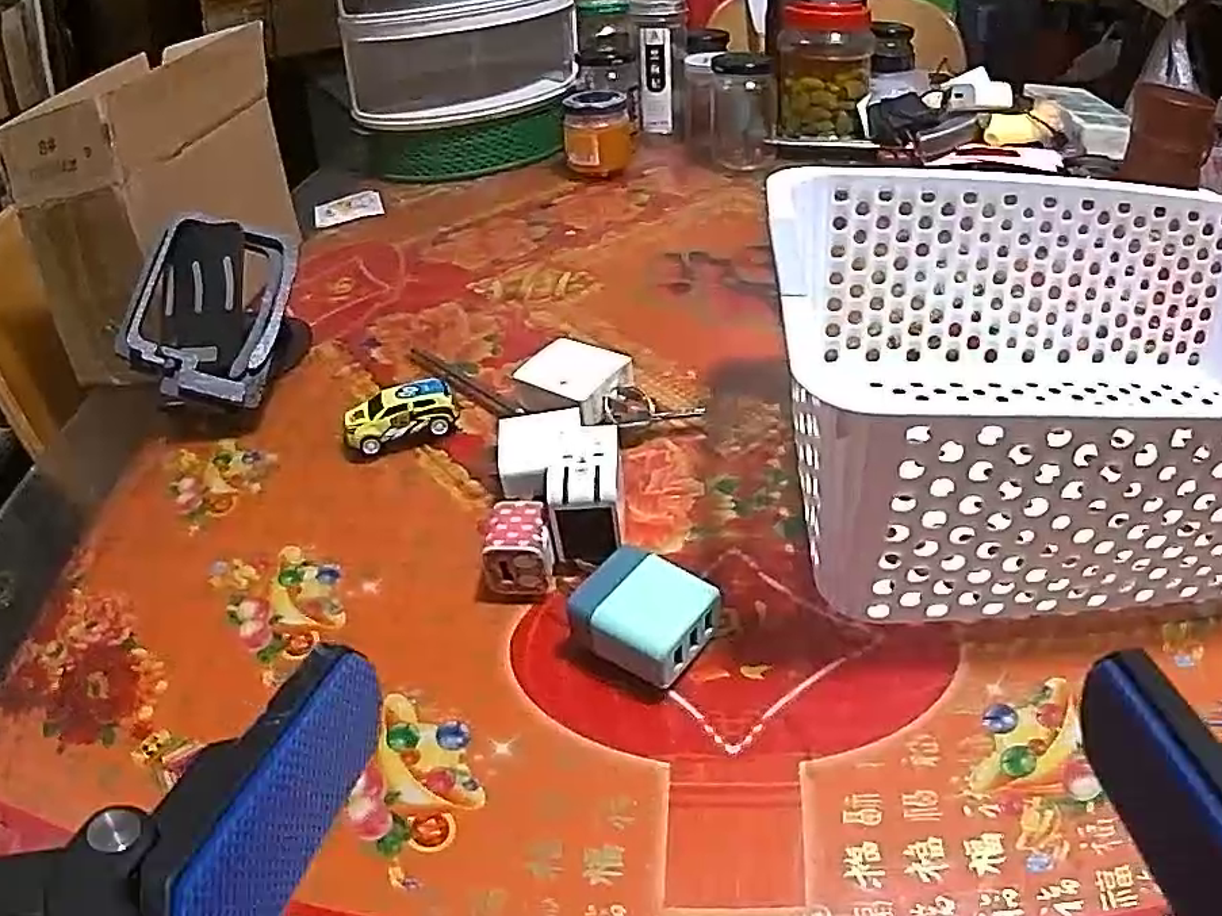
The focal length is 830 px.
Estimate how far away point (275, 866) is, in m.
0.074
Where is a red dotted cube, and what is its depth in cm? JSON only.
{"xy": [516, 550], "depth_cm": 32.7}
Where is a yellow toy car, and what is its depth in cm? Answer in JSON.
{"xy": [401, 418], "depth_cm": 41.9}
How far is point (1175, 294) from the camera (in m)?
0.444
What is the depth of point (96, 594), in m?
0.326
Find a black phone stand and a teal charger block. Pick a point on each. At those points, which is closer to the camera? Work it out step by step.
Black phone stand: pixel (209, 317), depth: about 43.7 cm
Teal charger block: pixel (644, 617), depth: about 29.9 cm
Comparison: 29.9 < 43.7
Answer: teal charger block
